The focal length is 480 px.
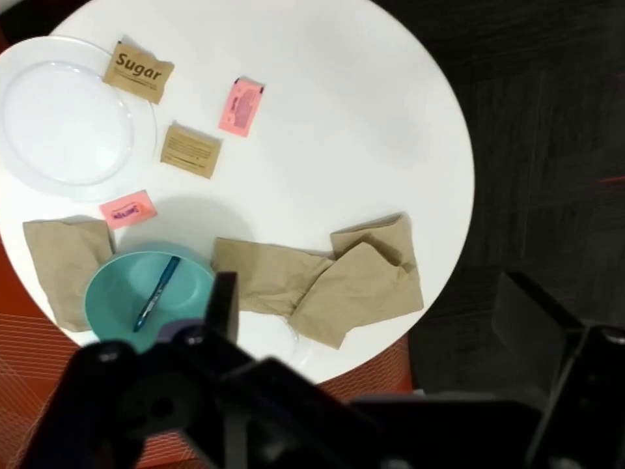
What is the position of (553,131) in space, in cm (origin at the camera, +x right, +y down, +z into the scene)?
(69.1, -29.8, 144.1)

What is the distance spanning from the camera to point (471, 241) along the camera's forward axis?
157.9 cm

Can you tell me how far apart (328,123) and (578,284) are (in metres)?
1.505

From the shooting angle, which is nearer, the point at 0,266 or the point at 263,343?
the point at 263,343

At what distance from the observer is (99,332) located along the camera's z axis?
0.585 metres

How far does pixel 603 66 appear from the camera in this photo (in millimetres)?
1370

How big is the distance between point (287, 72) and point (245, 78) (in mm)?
46

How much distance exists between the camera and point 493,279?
5.448 feet

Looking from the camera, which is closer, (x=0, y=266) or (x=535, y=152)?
(x=0, y=266)

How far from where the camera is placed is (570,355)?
0.362 ft

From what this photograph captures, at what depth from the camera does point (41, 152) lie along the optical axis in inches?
20.53

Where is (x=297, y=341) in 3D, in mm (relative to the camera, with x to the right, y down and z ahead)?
(-24, 160, 715)

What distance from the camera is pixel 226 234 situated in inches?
24.10

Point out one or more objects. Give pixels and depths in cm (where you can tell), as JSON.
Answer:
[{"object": "whole pen", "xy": [157, 294], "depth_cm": 62.1}, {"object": "clear plate", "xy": [68, 124]}, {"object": "bowl", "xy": [105, 286], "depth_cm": 58.6}]

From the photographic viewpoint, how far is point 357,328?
723 millimetres

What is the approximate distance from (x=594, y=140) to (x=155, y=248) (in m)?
1.390

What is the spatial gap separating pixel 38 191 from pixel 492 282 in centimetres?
147.3

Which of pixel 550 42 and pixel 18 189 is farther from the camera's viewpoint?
pixel 550 42
